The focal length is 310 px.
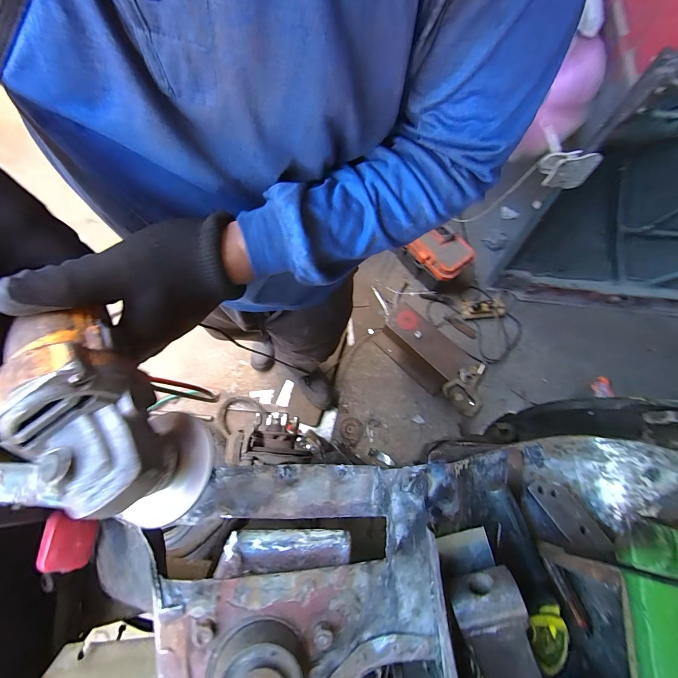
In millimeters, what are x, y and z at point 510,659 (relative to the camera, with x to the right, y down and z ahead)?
(155, 290, 280)

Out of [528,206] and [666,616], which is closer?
[666,616]

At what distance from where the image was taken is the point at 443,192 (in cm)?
27.0

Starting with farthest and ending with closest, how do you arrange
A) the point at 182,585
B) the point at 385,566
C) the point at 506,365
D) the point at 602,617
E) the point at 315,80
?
the point at 506,365, the point at 602,617, the point at 385,566, the point at 182,585, the point at 315,80

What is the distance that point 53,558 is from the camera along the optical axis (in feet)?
1.06

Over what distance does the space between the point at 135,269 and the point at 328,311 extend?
43.7cm

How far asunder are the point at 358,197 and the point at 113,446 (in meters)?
0.24

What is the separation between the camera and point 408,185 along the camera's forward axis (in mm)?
260

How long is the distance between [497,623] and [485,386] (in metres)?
1.26

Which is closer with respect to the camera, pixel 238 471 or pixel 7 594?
pixel 238 471

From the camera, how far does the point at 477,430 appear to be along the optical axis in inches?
51.29

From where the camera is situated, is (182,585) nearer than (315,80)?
No

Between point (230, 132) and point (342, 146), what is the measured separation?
0.275 feet

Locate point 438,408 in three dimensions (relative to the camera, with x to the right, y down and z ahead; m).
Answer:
(0.428, 0.297, 1.337)

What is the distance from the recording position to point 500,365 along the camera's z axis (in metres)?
1.45

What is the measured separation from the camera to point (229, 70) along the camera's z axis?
17.3 cm

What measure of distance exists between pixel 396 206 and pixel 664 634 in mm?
392

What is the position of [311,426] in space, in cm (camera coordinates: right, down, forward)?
(-11.3, 35.5, 126.5)

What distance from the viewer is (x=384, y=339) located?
4.637 feet

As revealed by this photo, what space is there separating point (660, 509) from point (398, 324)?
0.88m

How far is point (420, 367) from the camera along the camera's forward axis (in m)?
1.41

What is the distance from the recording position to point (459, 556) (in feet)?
1.02

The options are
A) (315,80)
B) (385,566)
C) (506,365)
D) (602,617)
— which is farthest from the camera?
(506,365)
